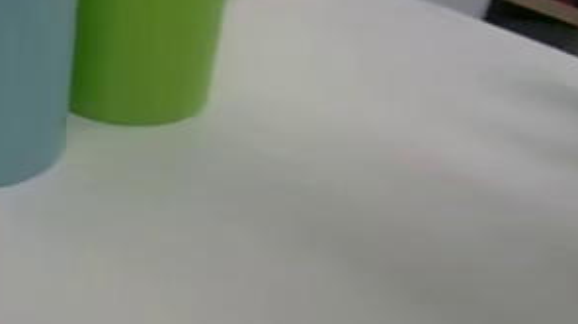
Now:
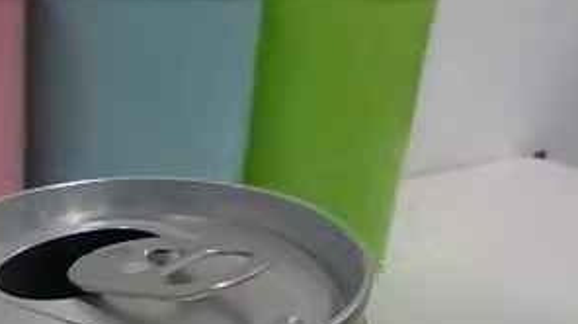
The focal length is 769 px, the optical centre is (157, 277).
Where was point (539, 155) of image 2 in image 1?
out of view
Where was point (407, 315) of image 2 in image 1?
[232, 146]
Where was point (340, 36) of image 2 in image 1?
out of view
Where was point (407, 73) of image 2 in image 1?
out of view
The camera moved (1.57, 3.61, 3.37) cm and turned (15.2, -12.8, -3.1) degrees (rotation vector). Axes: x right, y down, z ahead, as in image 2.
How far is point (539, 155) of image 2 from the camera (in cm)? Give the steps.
Match in image 1: out of view, so can't triangulate
Depth by eye ≈ 101.2 cm
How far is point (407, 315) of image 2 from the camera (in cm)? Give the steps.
Match in image 1: (232, 146)
Lens distortion: small
Without the rotation = (232, 146) rotated by (-15.2, 12.8, 3.1) degrees = (413, 360)
Parallax in y = 360 - 315 = 45 px
Pixels from centre = 360 - 277 = 83 px
Depth = (focal length * move down - pixels from centre * move ahead) / parallax = (769 * 3.61 - 83 * 3.37) / 45 = (2776.09 - 279.71) / 45 = 2496.38 / 45 = 55.5 cm
